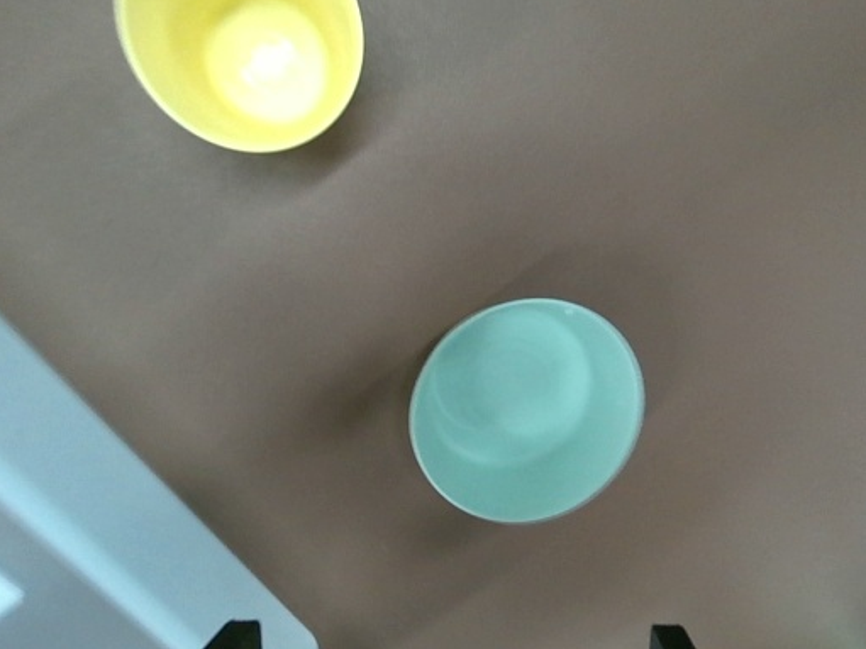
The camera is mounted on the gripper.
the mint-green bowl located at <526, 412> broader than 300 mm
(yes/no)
No.
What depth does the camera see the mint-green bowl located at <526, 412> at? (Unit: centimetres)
36.9 cm.
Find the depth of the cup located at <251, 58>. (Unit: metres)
0.281 m.
